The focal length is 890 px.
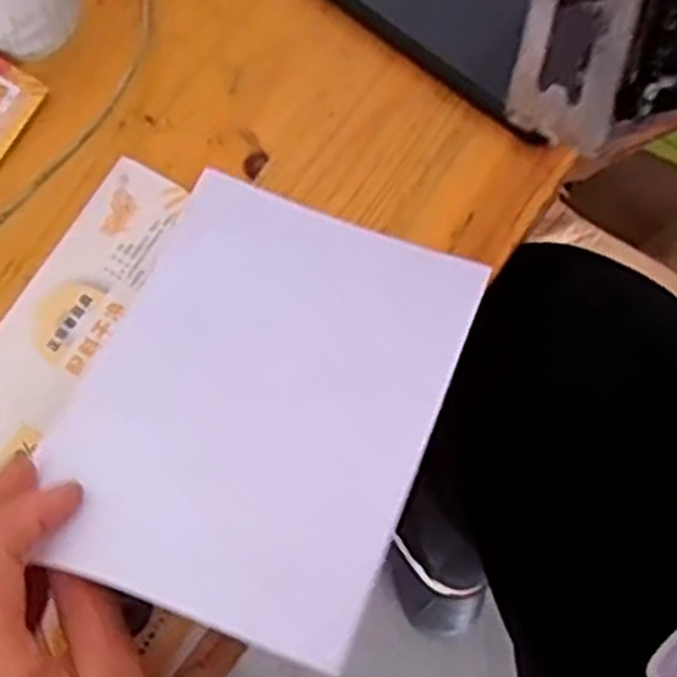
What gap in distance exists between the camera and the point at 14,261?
40.5cm

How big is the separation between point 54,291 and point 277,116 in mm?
136

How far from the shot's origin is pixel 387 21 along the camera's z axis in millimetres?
458

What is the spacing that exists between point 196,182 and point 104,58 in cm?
7.9

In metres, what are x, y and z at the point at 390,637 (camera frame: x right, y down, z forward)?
(0.051, 0.292, 0.846)

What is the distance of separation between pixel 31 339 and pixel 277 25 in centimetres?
19.7

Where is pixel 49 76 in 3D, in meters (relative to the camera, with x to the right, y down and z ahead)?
(-0.138, -0.122, 0.438)

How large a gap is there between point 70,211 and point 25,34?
3.23 inches

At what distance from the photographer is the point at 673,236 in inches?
36.31

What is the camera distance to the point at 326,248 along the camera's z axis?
411 millimetres

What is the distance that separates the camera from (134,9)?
45.7cm

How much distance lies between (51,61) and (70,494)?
23.8cm

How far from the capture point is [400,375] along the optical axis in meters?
0.367

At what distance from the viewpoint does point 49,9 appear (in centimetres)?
42.0

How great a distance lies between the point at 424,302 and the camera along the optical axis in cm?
39.7

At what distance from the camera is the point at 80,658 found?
27.4 centimetres

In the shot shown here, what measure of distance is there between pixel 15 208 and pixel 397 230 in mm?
171

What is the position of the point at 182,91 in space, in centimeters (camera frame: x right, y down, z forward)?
(-7.5, -11.6, 44.3)
